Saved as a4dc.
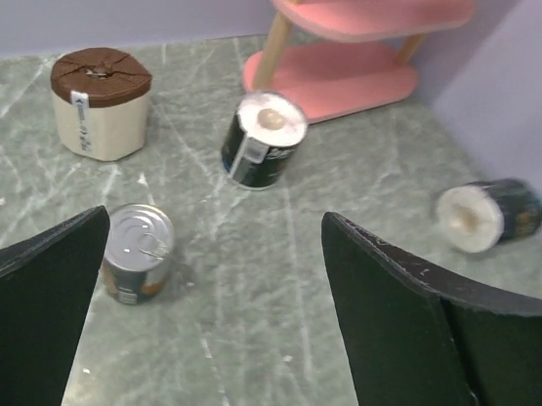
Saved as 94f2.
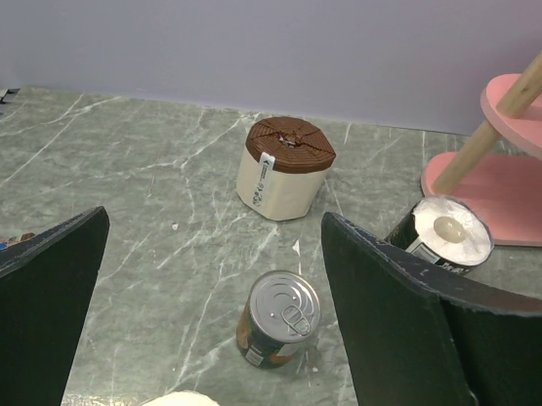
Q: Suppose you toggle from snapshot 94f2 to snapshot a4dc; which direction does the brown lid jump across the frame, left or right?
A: left
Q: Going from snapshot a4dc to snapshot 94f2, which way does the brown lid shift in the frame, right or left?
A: right
